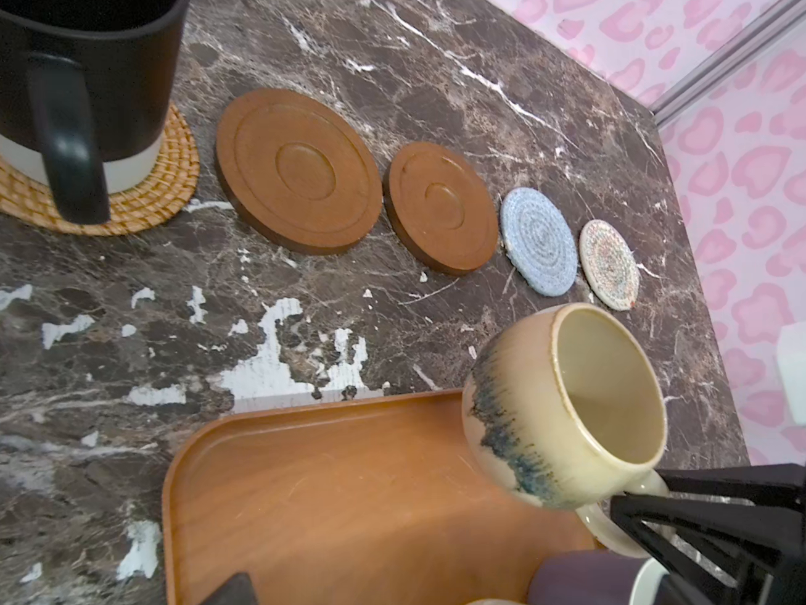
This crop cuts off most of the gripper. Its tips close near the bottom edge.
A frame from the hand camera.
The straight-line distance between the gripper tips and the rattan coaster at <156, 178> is 256 millimeters.
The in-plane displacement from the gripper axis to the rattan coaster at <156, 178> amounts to 159 millimeters to the left and 69 millimeters up.
